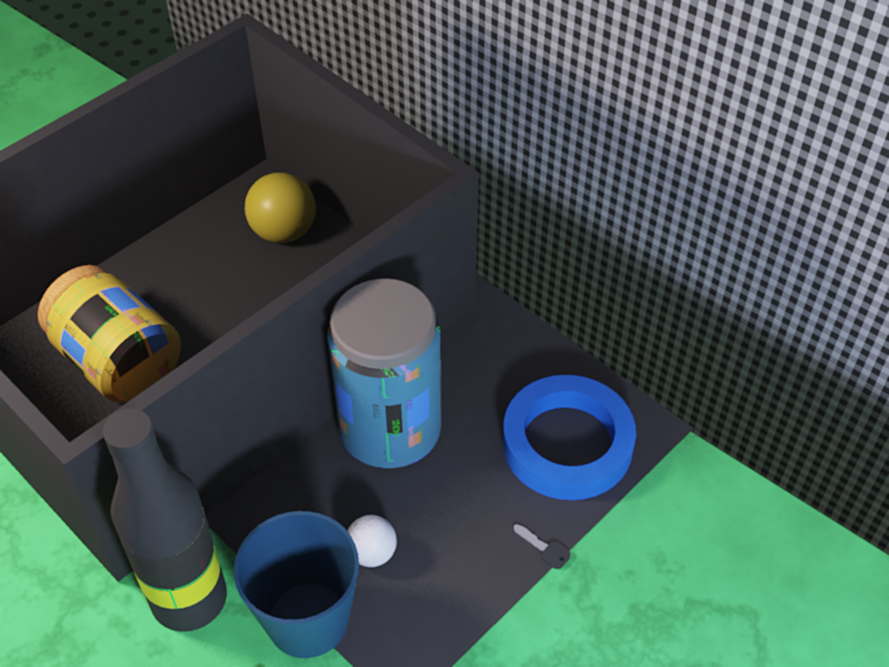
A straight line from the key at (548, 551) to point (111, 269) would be 49.8 centimeters long.
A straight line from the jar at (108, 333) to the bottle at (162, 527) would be 24.6 centimeters long.
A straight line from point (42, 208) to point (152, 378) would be 18.1 centimeters long.
